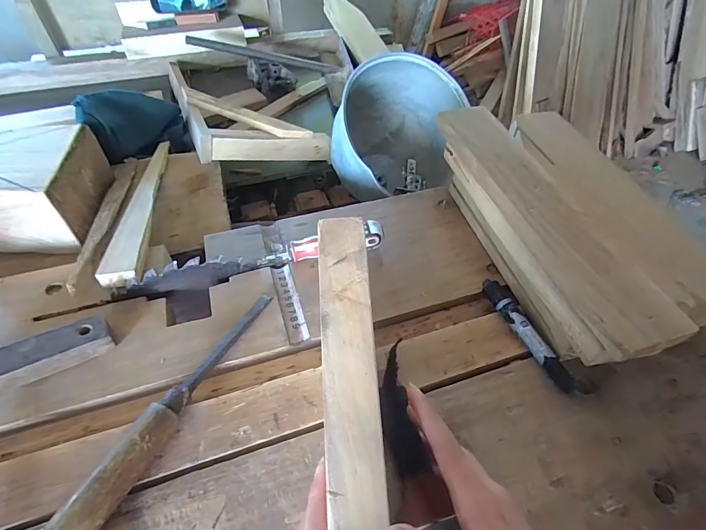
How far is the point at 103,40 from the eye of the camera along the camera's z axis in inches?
40.10

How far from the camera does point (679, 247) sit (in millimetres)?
389

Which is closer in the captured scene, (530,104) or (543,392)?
(543,392)

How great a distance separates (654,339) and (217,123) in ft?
2.643

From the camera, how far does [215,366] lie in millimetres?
390

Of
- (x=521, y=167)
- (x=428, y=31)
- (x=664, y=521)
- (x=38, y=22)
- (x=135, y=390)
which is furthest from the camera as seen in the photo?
(x=428, y=31)

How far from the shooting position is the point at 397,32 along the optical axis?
2.528 m

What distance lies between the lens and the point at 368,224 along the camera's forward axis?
0.476 m

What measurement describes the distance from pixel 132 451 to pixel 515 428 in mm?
318

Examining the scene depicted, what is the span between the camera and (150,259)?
0.493 meters

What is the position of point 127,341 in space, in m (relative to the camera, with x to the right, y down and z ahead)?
(-0.229, 0.078, 0.415)

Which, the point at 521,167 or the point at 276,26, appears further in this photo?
the point at 276,26

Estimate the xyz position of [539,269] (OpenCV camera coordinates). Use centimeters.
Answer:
(18.8, 0.5, 39.8)

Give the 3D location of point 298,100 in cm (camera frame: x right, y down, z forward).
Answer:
(-12.2, -37.3, 91.4)

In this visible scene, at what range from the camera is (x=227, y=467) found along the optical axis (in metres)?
0.338

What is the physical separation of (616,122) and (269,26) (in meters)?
2.028

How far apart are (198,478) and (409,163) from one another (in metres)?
0.604

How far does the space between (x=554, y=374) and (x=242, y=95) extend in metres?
0.801

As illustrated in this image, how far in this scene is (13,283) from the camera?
46.2cm

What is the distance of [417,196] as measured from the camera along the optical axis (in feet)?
1.878

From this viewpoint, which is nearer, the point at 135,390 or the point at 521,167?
the point at 135,390

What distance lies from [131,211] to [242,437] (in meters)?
0.346

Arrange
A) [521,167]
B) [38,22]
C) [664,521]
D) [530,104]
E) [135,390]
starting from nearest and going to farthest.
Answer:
[664,521] < [135,390] < [521,167] < [38,22] < [530,104]
